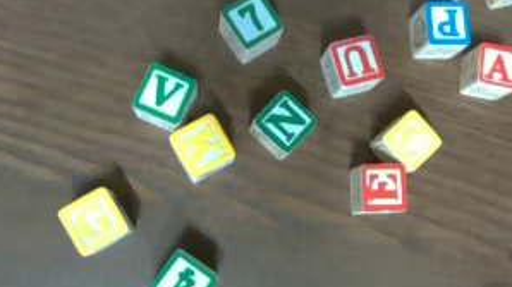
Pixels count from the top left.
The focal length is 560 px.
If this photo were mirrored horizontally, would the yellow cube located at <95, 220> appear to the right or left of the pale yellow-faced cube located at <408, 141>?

right

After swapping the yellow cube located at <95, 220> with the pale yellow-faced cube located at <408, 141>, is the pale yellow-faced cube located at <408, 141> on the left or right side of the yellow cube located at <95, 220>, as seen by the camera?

left

